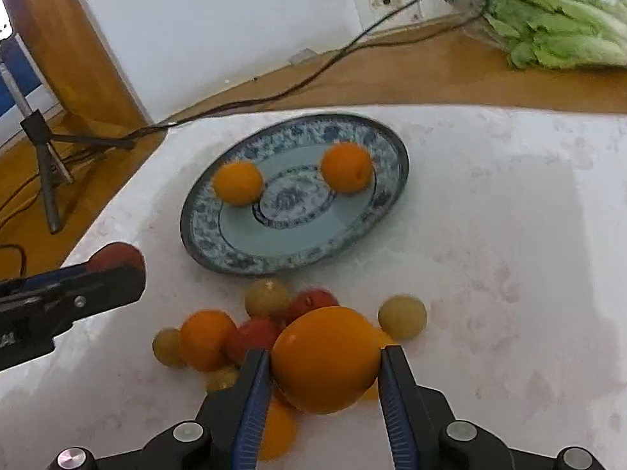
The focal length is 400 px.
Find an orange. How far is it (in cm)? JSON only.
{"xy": [325, 358], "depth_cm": 10.7}
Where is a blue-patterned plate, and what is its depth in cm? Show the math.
Position in the image: (300, 223)
Edges: (183, 240), (404, 147)
Size in pixels = √((404 - 183)² + (240 - 147)²) = 240 px
Real size ≈ 17.5 cm
Distance = focal length · real size / size in pixels = 400 · 17.5 / 240 = 29.2 cm
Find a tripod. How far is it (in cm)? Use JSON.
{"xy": [50, 165], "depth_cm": 40.6}
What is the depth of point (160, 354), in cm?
21.6
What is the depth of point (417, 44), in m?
0.444
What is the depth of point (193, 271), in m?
0.277
